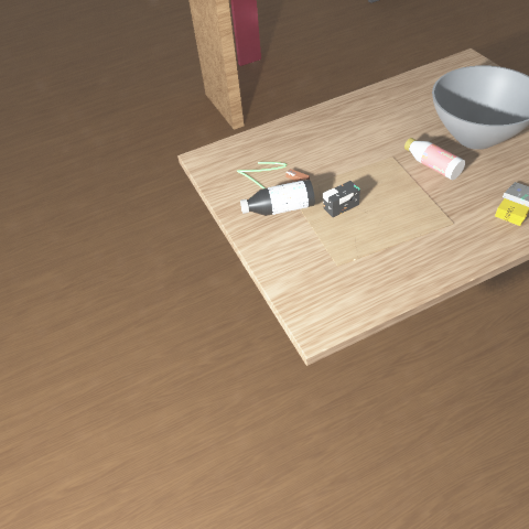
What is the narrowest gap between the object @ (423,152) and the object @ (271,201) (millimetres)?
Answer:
256
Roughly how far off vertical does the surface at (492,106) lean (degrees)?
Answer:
37
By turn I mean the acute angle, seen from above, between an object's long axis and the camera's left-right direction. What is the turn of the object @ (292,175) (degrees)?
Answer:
34
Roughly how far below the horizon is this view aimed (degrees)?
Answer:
50
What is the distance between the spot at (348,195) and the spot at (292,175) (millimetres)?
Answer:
164
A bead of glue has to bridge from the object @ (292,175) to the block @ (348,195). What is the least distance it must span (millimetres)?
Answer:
89
